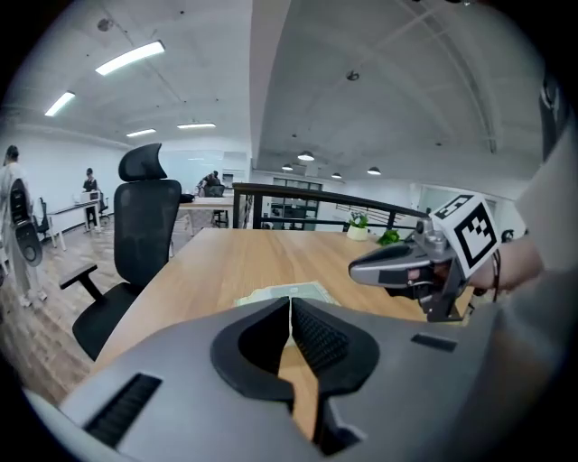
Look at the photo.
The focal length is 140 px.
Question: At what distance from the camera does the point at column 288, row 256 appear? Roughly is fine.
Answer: 49cm

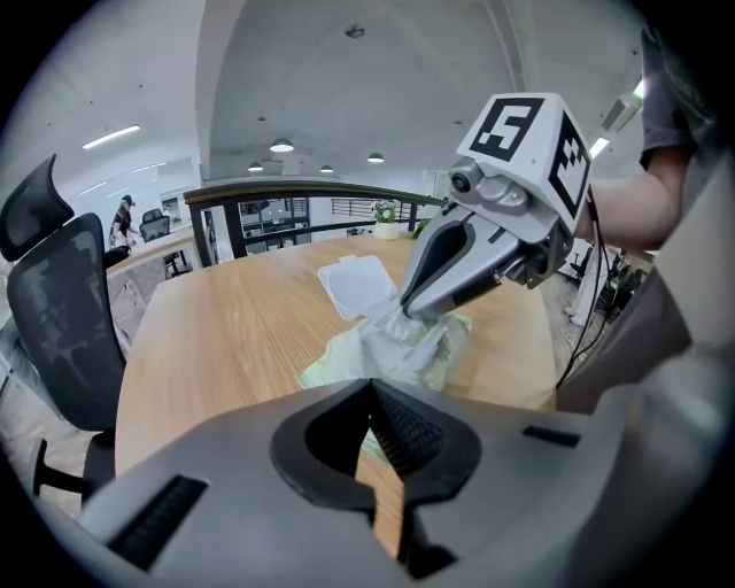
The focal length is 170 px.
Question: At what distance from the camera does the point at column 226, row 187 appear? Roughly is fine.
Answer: 49cm

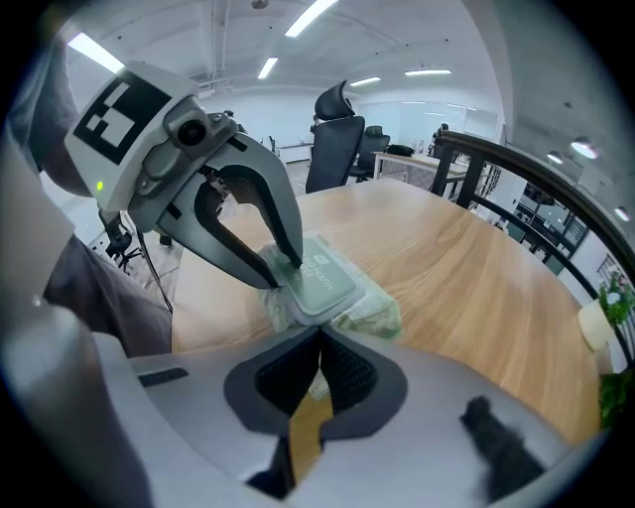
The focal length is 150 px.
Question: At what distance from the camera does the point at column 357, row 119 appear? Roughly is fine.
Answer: 48cm

